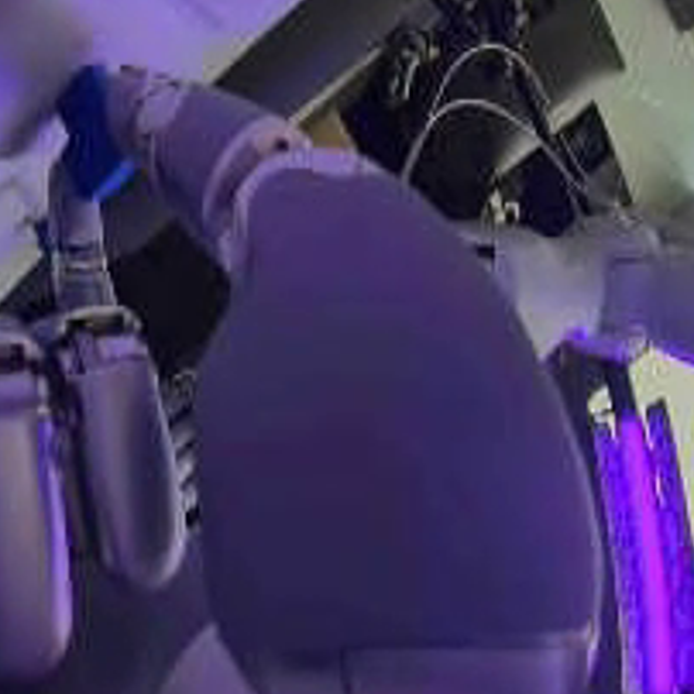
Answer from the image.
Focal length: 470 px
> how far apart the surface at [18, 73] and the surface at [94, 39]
It comes to 2.7cm.
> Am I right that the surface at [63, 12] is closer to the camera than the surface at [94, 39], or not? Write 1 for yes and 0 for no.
1
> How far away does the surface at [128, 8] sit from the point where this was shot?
It's about 10.3cm away.
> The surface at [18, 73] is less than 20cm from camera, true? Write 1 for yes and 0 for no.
1
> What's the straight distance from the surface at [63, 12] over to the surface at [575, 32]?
Straight line: 153.0cm.
